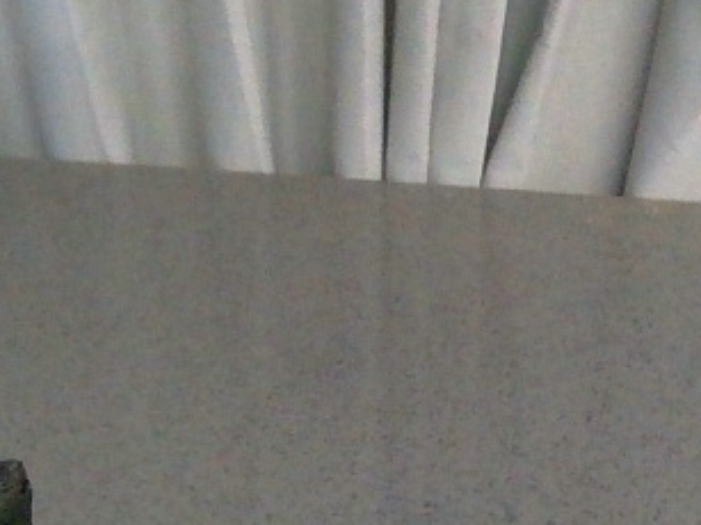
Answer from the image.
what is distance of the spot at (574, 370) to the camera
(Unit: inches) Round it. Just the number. 19
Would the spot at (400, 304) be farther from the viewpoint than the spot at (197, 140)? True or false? false
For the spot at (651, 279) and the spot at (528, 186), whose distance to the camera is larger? spot at (528, 186)
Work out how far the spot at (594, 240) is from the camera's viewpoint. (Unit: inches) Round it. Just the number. 24
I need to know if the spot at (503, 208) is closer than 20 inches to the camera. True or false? false
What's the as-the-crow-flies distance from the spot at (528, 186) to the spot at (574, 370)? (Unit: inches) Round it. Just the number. 9
